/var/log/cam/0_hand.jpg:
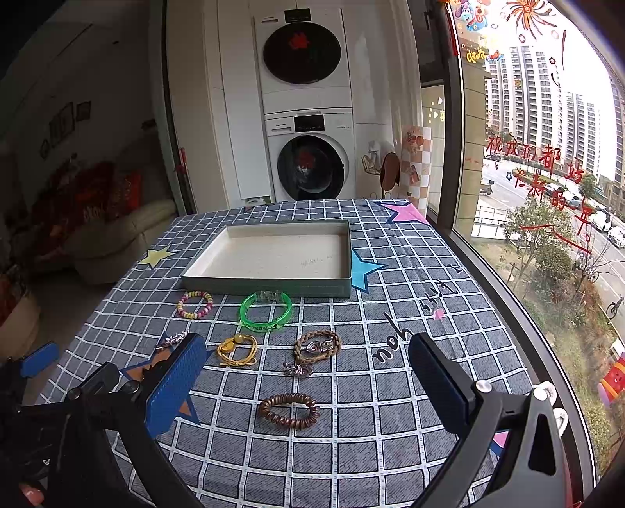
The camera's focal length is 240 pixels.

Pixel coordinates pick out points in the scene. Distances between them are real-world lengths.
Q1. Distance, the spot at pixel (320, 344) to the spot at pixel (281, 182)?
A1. approx. 1.501 meters

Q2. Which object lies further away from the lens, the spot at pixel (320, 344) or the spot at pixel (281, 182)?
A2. the spot at pixel (281, 182)

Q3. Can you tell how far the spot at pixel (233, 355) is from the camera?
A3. approx. 0.284 meters

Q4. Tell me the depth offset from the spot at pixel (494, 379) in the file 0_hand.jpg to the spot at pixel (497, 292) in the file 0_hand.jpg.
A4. approx. 0.569 meters

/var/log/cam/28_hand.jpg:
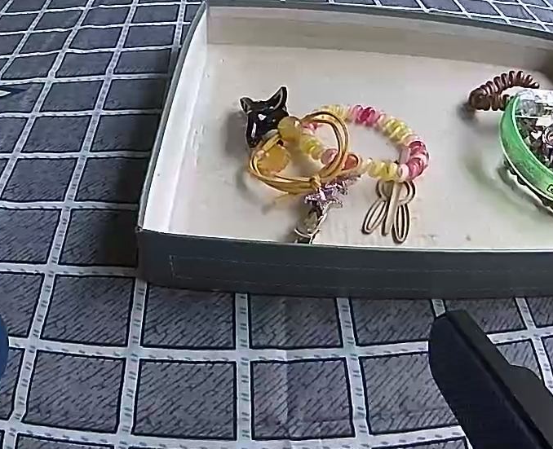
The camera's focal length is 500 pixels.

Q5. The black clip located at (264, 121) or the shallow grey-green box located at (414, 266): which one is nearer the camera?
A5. the shallow grey-green box

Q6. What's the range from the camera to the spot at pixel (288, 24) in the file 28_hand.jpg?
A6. approx. 0.332 meters

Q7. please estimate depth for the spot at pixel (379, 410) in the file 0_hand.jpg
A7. approx. 0.208 meters

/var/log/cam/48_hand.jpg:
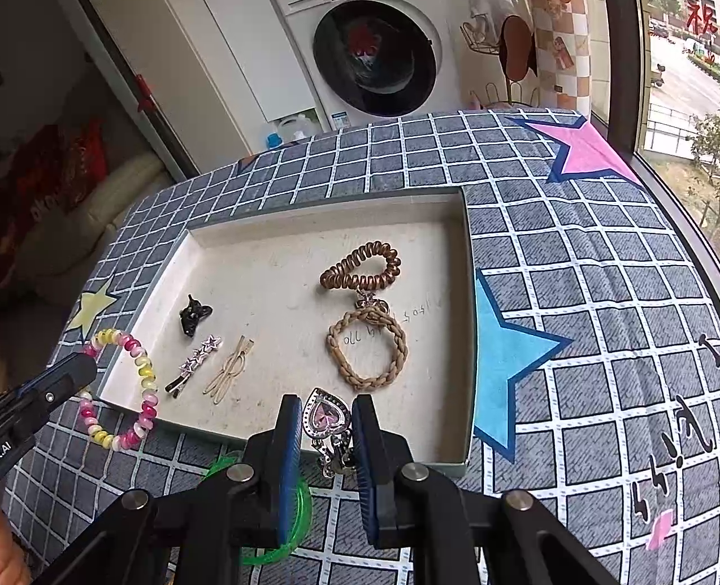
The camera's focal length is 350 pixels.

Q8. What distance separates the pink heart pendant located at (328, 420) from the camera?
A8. approx. 0.116 meters

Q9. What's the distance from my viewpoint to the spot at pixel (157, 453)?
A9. approx. 0.217 meters

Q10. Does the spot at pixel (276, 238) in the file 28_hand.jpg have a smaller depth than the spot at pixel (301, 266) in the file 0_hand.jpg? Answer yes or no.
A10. yes

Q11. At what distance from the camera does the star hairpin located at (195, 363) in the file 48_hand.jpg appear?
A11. approx. 0.254 meters

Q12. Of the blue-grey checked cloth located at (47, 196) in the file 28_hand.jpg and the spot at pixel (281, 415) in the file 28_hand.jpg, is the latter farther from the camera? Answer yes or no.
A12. no

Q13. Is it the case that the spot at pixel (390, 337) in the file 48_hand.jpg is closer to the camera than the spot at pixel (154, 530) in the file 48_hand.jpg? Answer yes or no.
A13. no

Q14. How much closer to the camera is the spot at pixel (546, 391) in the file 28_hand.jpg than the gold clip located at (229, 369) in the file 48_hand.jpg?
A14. 0.165 meters

